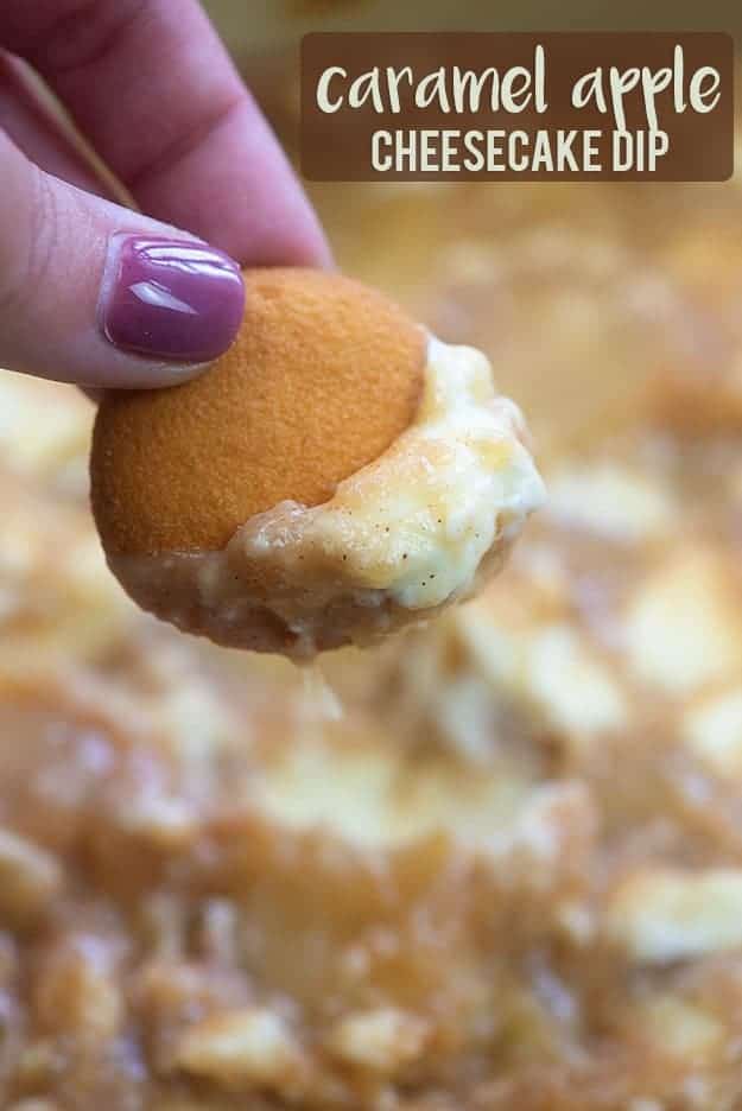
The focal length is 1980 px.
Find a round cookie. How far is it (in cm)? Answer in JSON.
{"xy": [259, 416], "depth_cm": 16.9}
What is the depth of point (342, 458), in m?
0.168
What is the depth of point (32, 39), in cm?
21.2
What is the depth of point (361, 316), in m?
0.175
